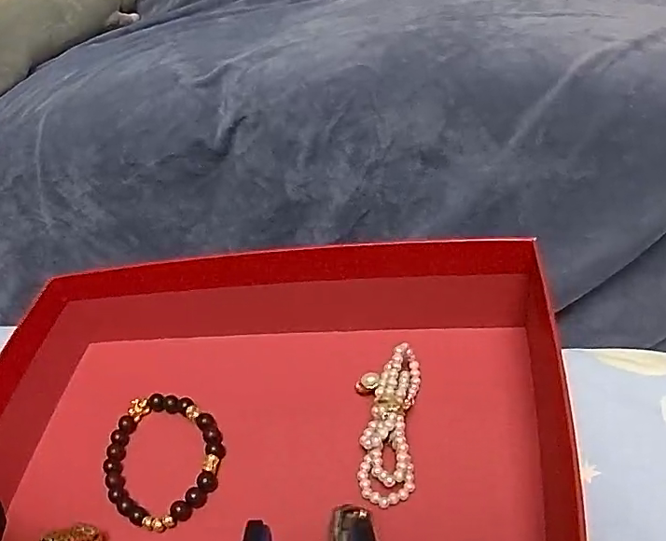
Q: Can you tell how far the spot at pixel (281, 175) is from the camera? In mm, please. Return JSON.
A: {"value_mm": 725}
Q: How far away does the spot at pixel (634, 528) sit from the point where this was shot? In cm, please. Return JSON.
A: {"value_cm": 16.6}
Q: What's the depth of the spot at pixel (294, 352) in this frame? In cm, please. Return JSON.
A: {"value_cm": 26.8}
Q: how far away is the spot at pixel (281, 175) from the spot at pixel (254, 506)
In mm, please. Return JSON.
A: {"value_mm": 561}
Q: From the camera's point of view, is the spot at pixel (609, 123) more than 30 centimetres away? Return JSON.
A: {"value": true}
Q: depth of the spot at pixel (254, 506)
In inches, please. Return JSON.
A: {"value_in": 8.1}
